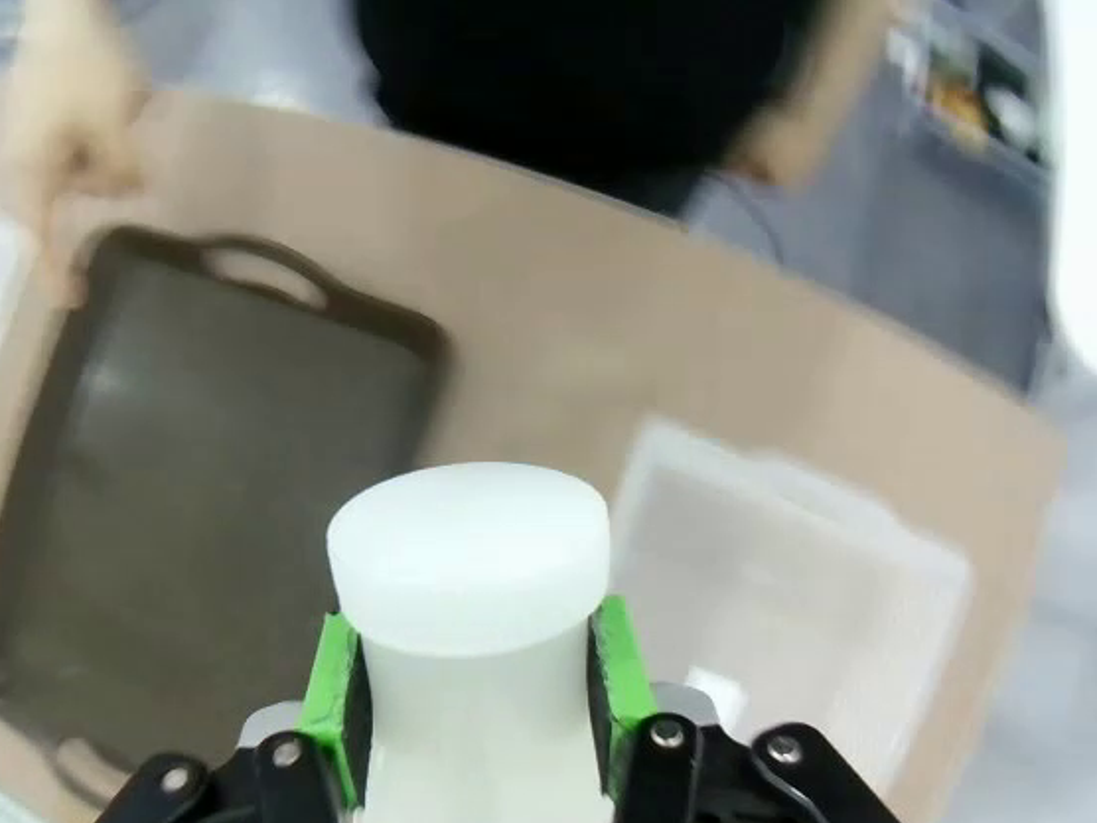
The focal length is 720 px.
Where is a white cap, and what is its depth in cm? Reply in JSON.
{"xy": [470, 559], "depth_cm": 12.0}
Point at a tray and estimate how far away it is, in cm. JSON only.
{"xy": [216, 409], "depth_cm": 46.0}
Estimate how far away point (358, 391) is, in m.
0.452
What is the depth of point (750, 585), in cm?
42.7
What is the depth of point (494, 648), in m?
0.121
